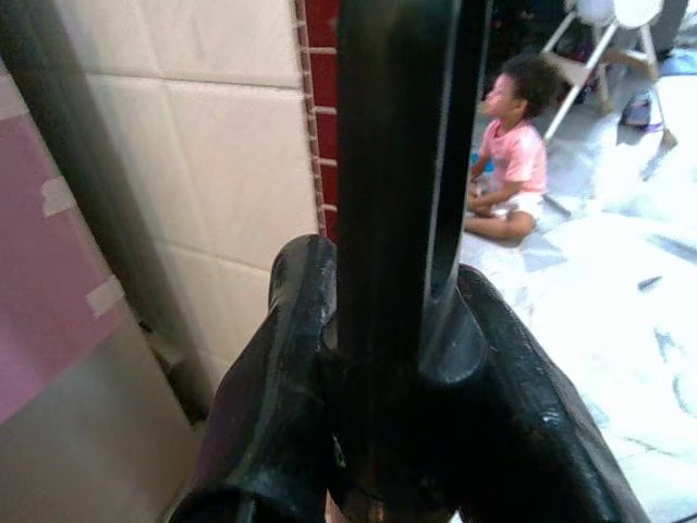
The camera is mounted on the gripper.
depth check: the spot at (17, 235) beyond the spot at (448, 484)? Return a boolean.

true

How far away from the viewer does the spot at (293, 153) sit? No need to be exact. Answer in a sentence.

The spot at (293, 153) appears at a camera distance of 0.47 m.

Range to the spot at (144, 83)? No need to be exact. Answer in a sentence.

In camera coordinates, the spot at (144, 83) has a depth of 0.52 m.

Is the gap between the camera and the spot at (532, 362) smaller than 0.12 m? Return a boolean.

true

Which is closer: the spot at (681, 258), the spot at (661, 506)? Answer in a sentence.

Out of the spot at (681, 258) and the spot at (661, 506), closest to the camera is the spot at (661, 506).

